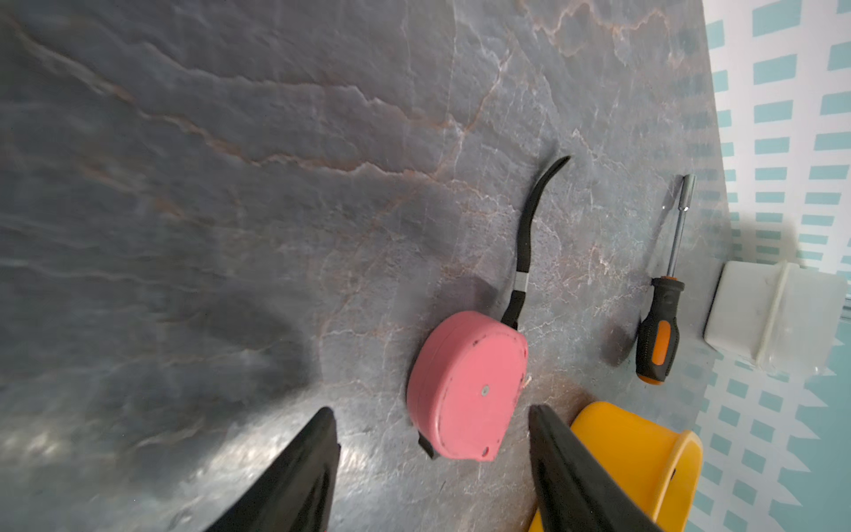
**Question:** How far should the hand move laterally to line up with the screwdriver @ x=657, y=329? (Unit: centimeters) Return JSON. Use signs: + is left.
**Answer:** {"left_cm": -21.5}

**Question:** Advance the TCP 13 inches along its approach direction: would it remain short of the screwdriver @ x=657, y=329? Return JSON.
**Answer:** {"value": false}

